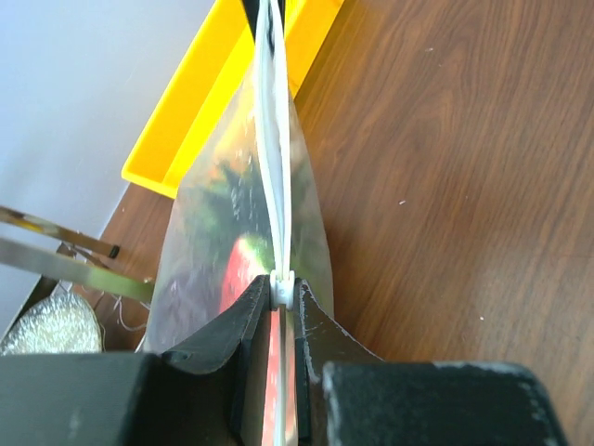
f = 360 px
Can you tell how far the spot at pixel <343, 269> is from the camera? Reply in plain English. The spot at pixel <343, 269> has a depth from the camera of 12.3 in.
depth from camera for the spot at pixel <419, 88>
Reply in plain English. Along the camera's viewing axis, the spot at pixel <419, 88> is 13.5 in out.
Is the camera more than 20 in away from the spot at pixel <507, 72>? Return a boolean. false
More than 8 in between the camera and the spot at pixel <385, 325>? Return a boolean. true
Which is farther away in this picture, the spot at pixel <126, 350> or the spot at pixel <16, 92>? Reply in plain English. Of the spot at pixel <126, 350> and the spot at pixel <16, 92>, the one with the larger depth is the spot at pixel <16, 92>.
From the camera, how far is the spot at pixel <432, 67>? Reply in plain English. In camera coordinates, the spot at pixel <432, 67> has a depth of 13.4 in.
Quick check: how far is the spot at pixel <126, 350> from the spot at pixel <343, 269>? Reply in plain English. Measured in 3D, the distance from the spot at pixel <126, 350> to the spot at pixel <343, 269> is 11.2 in.
